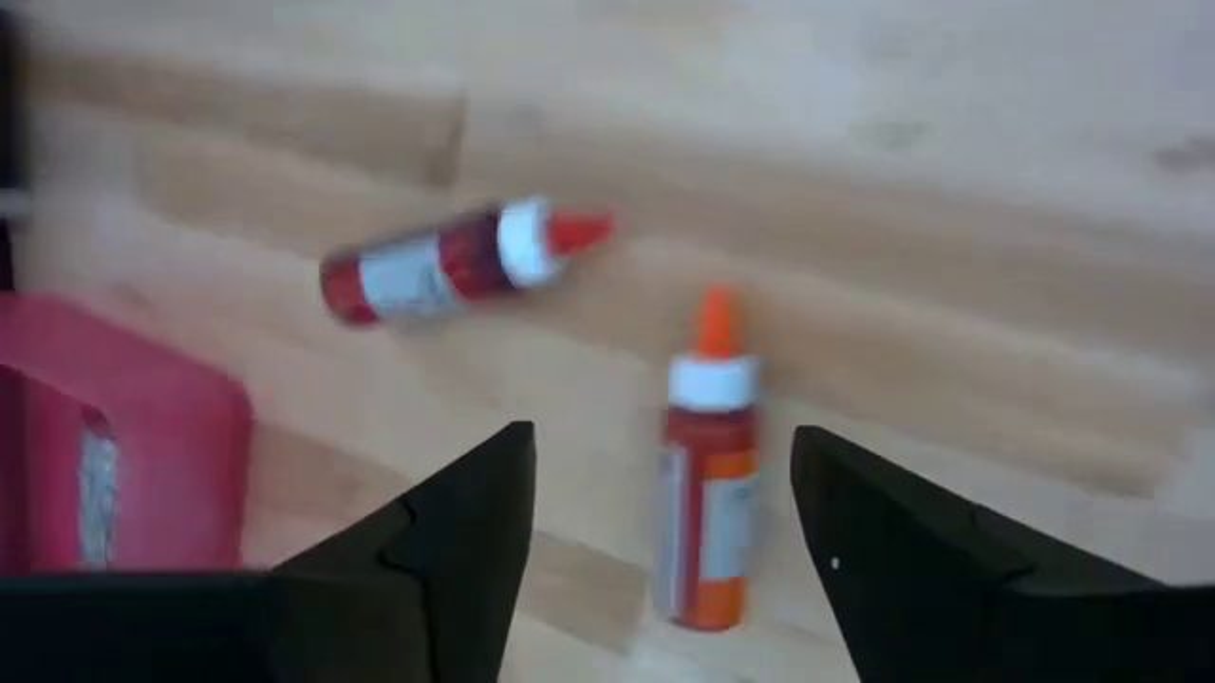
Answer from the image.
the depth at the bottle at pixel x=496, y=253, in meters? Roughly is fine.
0.22 m, roughly.
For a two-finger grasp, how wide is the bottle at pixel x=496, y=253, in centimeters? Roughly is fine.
Best guess: 3 cm.
